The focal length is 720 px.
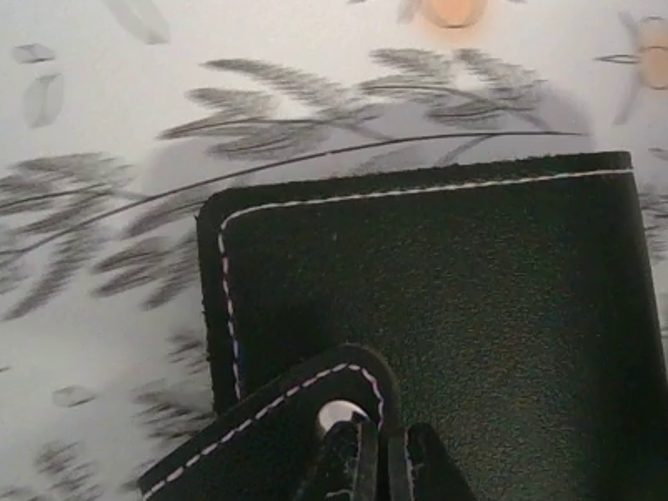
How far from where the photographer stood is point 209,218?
10.2 cm

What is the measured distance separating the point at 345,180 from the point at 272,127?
0.020 m

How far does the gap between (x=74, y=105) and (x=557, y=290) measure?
79 mm

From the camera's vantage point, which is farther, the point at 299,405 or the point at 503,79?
the point at 503,79

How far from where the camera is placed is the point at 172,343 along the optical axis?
0.367 feet

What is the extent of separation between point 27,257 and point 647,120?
11.5 centimetres

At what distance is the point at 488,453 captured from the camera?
0.111m

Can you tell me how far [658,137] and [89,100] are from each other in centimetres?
10.7

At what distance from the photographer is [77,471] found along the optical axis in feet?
0.354

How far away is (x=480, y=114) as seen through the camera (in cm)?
12.8

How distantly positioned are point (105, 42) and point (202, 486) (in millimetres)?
66

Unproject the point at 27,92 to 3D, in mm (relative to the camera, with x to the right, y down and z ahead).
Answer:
(-45, -23, 106)

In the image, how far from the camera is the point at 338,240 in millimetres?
103

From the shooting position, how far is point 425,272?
107 mm

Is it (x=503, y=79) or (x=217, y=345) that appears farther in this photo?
(x=503, y=79)

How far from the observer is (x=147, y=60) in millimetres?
111

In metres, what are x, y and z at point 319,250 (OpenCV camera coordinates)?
(-0.002, 0.000, 0.103)

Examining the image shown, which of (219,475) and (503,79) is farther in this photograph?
(503,79)

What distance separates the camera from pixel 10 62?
0.106 metres

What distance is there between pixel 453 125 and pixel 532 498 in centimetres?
6.3

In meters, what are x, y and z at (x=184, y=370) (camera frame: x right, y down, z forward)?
(-0.023, 0.018, 0.112)
